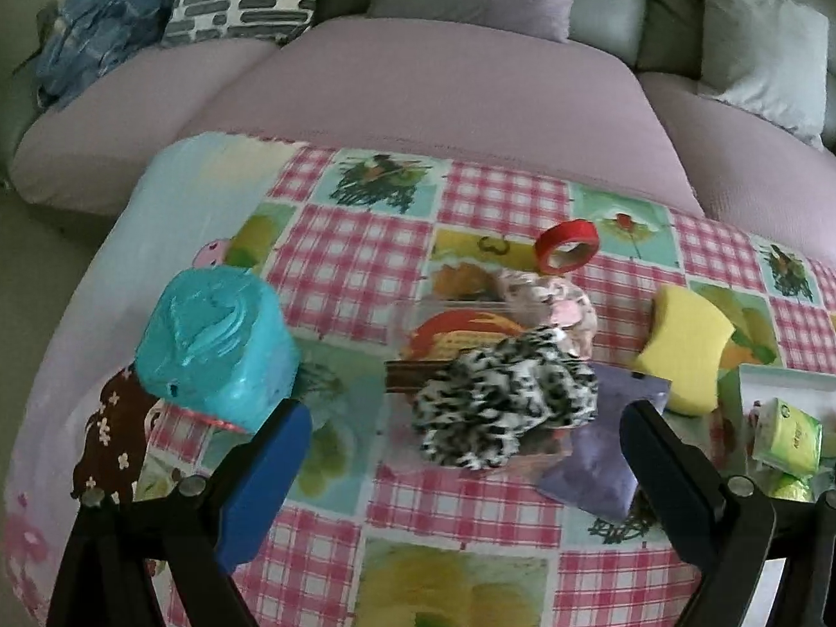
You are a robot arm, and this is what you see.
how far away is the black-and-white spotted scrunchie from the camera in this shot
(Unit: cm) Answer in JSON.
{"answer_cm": 15.8}
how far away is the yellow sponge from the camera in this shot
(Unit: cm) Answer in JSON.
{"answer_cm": 27.0}
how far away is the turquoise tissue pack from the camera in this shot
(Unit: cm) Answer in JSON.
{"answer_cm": 16.9}
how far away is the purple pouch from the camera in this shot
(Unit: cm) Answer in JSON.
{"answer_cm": 21.8}
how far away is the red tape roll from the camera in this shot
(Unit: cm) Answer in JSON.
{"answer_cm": 28.7}
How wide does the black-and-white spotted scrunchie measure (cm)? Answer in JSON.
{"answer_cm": 4.2}
